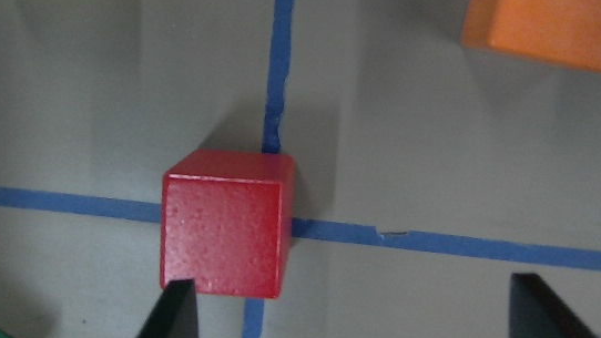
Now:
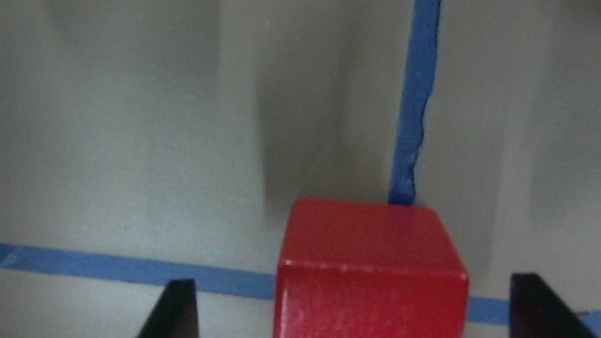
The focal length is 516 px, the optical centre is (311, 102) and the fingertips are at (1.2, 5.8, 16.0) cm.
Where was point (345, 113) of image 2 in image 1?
[229, 90]
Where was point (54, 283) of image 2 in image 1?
[25, 214]
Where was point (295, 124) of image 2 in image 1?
[195, 98]
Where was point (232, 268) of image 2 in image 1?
[154, 203]
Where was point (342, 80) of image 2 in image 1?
[226, 66]
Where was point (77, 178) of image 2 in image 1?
[42, 139]
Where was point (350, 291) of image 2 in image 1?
[209, 193]
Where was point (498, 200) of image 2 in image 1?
[337, 150]
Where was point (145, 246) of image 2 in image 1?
[90, 187]
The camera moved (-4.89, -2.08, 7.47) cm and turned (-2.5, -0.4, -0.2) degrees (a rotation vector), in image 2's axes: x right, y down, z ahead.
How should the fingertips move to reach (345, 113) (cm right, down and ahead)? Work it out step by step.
In image 1: (229, 90)
Lens distortion: small
With the camera's turn undone = (229, 90) rotated by (2.5, 0.4, 0.2) degrees = (233, 67)
Shift in x = 233 - 345 = -112 px
Pixels from centre = 233 - 311 = -78 px
Depth = (focal length * move right - pixels from centre * move ahead) / shift = (516 * (-4.89) - (-78) * 7.47) / (-112) = (-2523.24 - (-582.66)) / (-112) = -1940.58 / (-112) = 17.3 cm
Right of the camera = (x - centre x) * depth / focal length = (345 - 311) * 17.3 / 516 = 1.1 cm
Down from the camera = (y - centre y) * depth / focal length = (113 - 102) * 17.3 / 516 = 0.4 cm
Offset = (right, down, depth) - fingertips = (1.1, 0.4, 17.3) - (1.2, 5.8, 16.0) = (-0.1, -5.4, 1.3) cm
Between the fingers? no
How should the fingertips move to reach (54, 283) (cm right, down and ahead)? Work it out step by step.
In image 1: (25, 214)
Lens distortion: small
With the camera's turn undone = (25, 214) rotated by (2.5, 0.4, 0.2) degrees = (32, 189)
Shift in y = 189 - 283 = -94 px
Pixels from centre = 189 - 102 = 87 px
Depth = (focal length * move down - pixels from centre * move ahead) / shift = (516 * (-2.08) - 87 * 7.47) / (-94) = (-1073.28 - 649.89) / (-94) = -1723.17 / (-94) = 18.3 cm
Right of the camera = (x - centre x) * depth / focal length = (54 - 311) * 18.3 / 516 = -9.1 cm
Down from the camera = (y - centre y) * depth / focal length = (283 - 102) * 18.3 / 516 = 6.4 cm
Offset = (right, down, depth) - fingertips = (-9.1, 6.4, 18.3) - (1.2, 5.8, 16.0) = (-10.3, 0.6, 2.3) cm
Between the fingers? no
